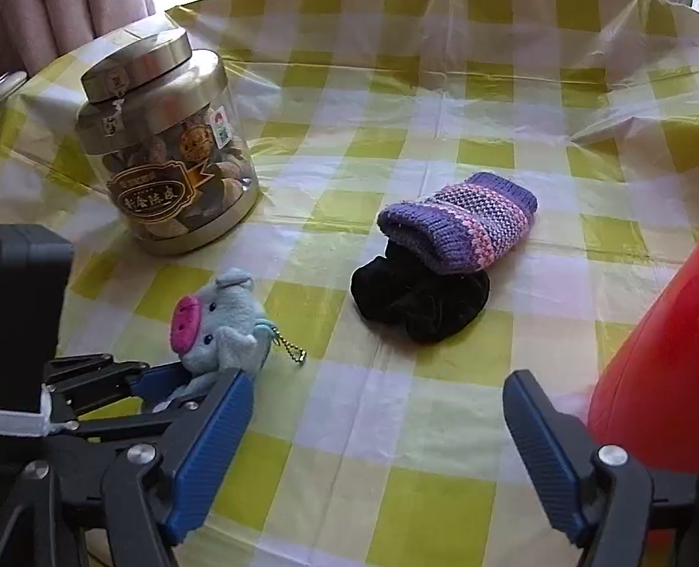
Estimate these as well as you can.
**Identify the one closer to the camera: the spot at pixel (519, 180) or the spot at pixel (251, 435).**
The spot at pixel (251, 435).

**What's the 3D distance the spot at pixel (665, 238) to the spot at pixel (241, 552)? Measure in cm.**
37.9cm.

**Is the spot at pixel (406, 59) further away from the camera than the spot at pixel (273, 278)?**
Yes.

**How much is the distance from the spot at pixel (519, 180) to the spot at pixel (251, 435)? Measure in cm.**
30.1cm.

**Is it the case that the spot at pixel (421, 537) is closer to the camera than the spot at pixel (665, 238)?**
Yes.

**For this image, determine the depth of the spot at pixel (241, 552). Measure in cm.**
17.7cm.

